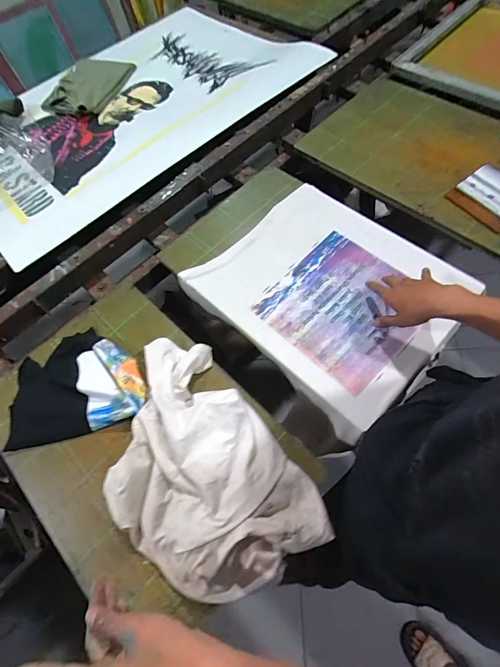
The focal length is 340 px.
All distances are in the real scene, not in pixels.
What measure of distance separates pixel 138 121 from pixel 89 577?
1098 millimetres

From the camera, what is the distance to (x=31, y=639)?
126.9 centimetres

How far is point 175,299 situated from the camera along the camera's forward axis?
1.468m

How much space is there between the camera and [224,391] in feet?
1.894

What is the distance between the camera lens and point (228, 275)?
75.5cm

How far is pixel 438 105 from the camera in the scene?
89.2 centimetres

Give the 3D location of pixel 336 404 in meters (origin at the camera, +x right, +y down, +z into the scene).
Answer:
(0.155, 0.126, 0.611)

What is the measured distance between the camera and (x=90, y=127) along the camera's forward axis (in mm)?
1038

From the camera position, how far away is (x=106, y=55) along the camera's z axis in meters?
1.184

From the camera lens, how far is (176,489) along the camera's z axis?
1.688 ft

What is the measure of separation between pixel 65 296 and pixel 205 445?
48.8cm

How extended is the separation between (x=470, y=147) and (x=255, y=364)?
0.990 m

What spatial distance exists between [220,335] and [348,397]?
2.744 feet

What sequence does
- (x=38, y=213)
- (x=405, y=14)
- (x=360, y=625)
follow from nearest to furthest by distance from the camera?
(x=38, y=213) → (x=405, y=14) → (x=360, y=625)

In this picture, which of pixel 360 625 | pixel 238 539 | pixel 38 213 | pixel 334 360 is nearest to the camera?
pixel 238 539

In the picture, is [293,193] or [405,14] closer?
[293,193]

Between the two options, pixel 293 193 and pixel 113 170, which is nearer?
pixel 293 193

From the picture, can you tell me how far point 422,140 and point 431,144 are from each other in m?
0.025

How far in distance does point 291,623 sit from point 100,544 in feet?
3.461

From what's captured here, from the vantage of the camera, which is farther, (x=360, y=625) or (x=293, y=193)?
(x=360, y=625)

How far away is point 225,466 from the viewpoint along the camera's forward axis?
0.519 m

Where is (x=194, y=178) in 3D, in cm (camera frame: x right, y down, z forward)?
(-13.8, -38.4, 84.6)

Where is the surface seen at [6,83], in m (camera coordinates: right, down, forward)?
(-1.453, -1.491, 2.039)
